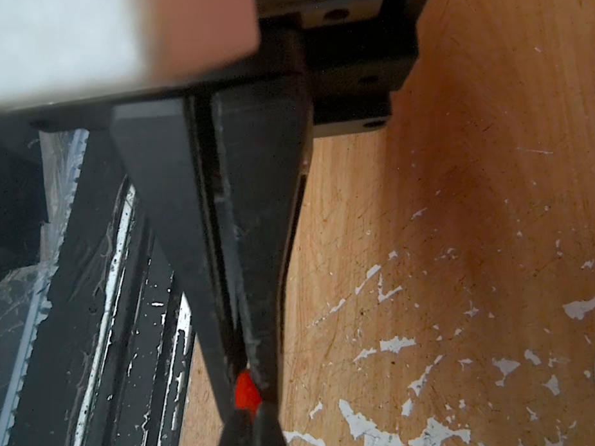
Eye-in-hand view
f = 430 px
Tell me if pixel 329,320 is nearer to the camera than 22 in. -> yep
Check which of pixel 282,180 and pixel 47,419 is farther from the camera. -> pixel 47,419
how far is pixel 47,419 from pixel 329,320 in real life
Measure in inches. -> 7.9
By what amount is pixel 60,378 deeper than pixel 277,189 in inches? -> 7.8
please estimate depth for pixel 558,276
Measure in inches. -> 11.0
how far away is pixel 277,189 from pixel 558,276
Measure in inches. -> 9.6
